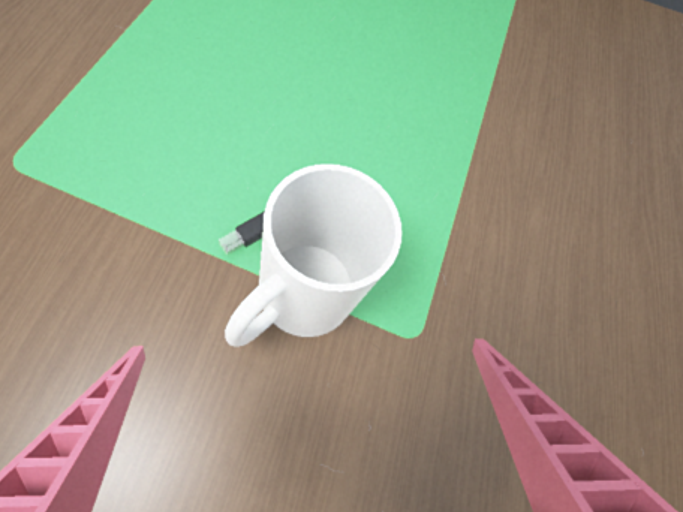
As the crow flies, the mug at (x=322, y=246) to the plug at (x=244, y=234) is 6 centimeters.
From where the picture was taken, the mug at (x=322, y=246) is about 33 centimeters away.
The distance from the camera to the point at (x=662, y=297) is 39 centimeters.
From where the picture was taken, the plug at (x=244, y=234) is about 32 centimeters away.
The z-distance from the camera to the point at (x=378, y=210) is 25 centimeters.
